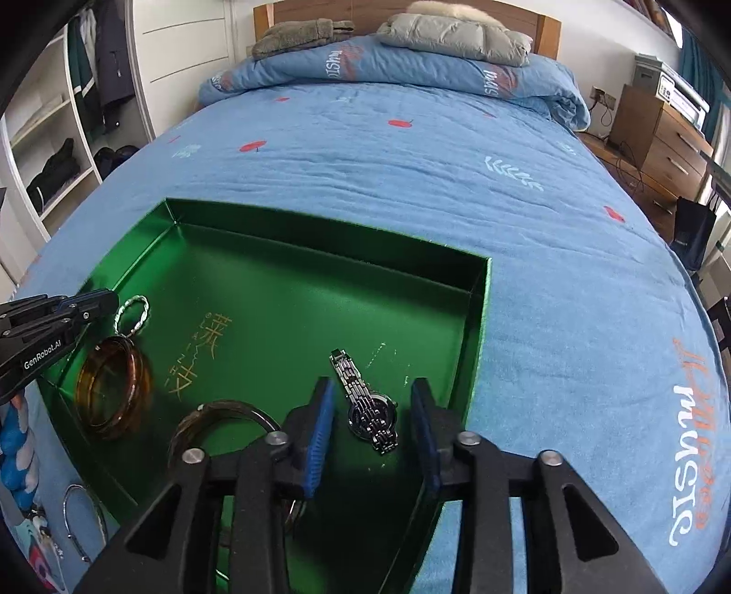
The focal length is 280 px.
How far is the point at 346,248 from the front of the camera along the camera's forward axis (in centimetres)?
18.7

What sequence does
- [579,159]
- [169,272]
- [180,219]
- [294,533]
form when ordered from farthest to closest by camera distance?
[579,159] → [180,219] → [169,272] → [294,533]

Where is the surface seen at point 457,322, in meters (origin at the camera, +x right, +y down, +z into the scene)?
(0.052, 0.006, 0.167)

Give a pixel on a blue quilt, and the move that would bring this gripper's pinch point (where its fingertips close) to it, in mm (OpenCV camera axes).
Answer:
(411, 192), offset (39, -160, 142)

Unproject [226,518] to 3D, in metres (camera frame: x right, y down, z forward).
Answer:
(-0.071, 0.101, 0.096)

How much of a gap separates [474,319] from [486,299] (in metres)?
0.01

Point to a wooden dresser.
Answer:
(662, 133)

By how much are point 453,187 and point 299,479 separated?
0.30 meters

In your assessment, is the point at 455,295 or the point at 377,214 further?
the point at 377,214

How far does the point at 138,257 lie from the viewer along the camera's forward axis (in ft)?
0.66

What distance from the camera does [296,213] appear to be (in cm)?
18.0

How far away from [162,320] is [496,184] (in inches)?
14.55

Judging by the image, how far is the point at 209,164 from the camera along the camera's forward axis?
330mm

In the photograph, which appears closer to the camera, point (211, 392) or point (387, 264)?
point (211, 392)

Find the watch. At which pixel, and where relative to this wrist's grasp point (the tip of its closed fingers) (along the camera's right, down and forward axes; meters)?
(370, 406), offset (-0.002, 0.009, 0.000)

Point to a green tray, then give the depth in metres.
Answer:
(478, 320), 0.139 metres

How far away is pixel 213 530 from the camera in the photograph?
4.9cm

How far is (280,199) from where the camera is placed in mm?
258

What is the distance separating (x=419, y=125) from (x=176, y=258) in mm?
441

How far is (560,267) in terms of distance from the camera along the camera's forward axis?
209 millimetres

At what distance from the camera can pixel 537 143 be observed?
17.85 inches
